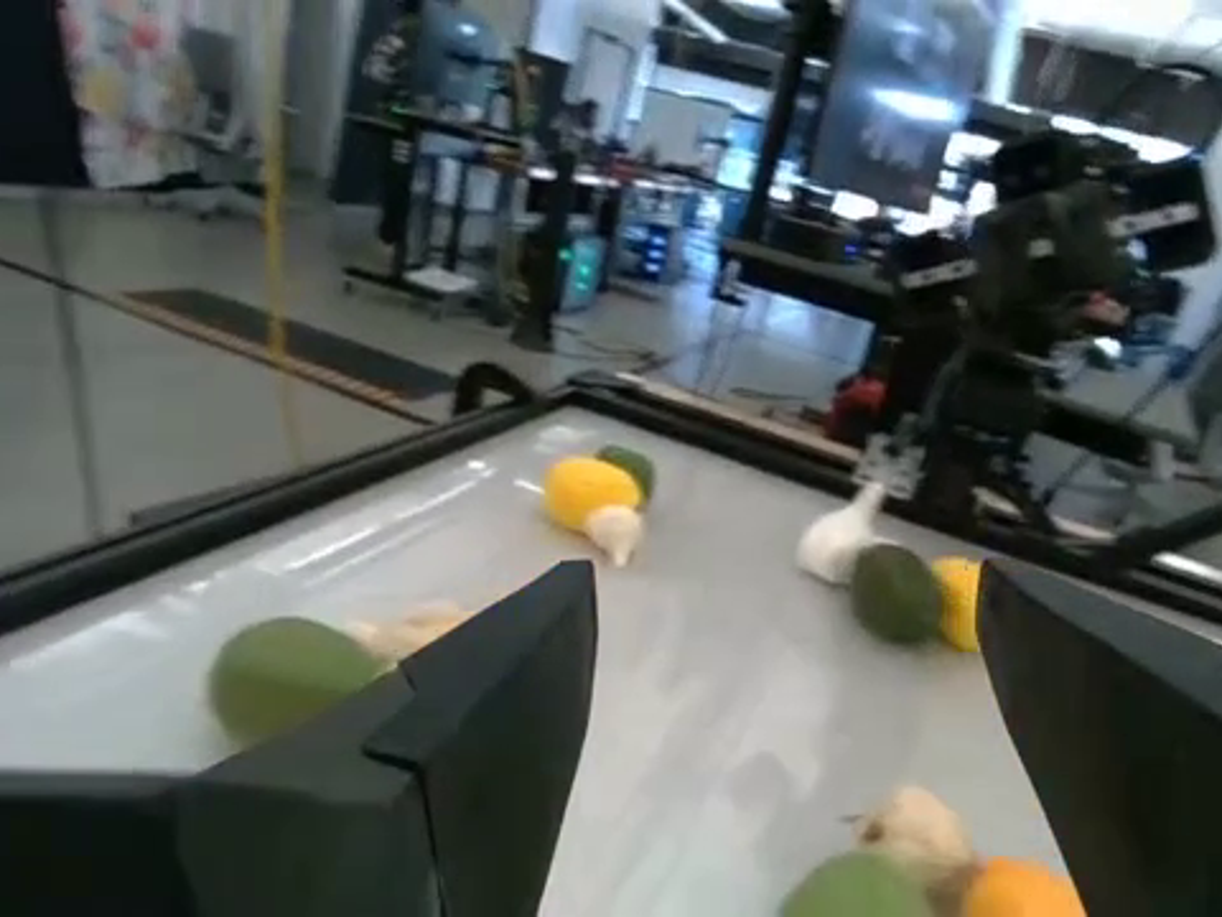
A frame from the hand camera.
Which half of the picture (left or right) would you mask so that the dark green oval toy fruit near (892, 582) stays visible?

left

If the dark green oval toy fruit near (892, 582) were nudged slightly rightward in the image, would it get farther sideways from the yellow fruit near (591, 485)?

yes

